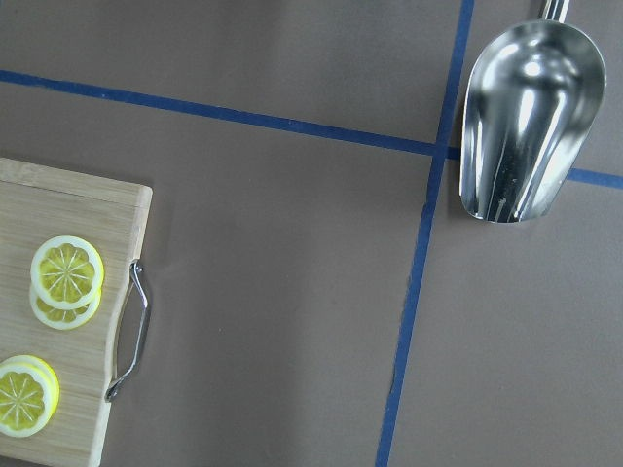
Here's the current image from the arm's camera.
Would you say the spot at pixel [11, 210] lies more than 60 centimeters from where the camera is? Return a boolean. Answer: False
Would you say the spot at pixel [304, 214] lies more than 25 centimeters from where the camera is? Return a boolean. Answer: True
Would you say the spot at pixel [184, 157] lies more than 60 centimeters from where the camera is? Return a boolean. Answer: False
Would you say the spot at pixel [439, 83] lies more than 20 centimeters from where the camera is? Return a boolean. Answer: True
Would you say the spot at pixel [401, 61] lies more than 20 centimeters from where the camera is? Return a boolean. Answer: True
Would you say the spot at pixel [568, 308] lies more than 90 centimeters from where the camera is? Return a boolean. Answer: False
